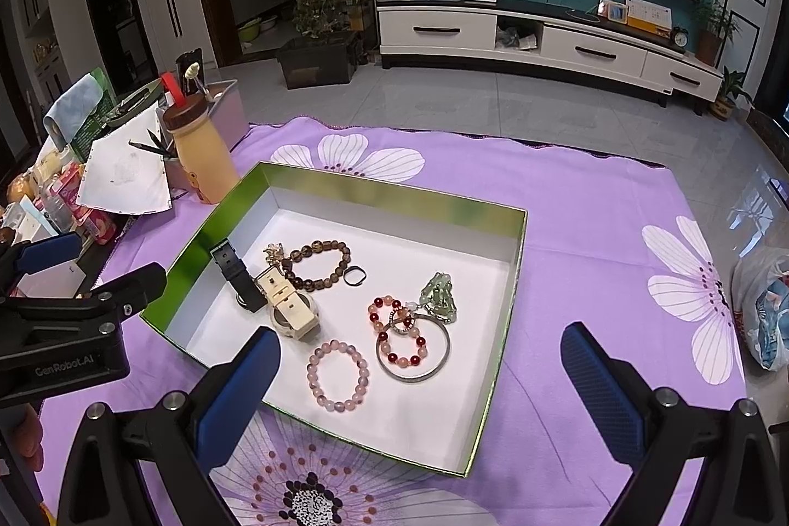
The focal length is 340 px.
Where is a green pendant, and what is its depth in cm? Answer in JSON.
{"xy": [434, 299], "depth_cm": 29.0}
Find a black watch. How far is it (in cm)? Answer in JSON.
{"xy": [252, 299], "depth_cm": 27.7}
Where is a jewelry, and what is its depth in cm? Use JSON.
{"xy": [331, 346], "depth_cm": 26.4}
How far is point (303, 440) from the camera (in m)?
0.21
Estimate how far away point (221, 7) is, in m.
1.83
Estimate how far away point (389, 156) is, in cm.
44.3
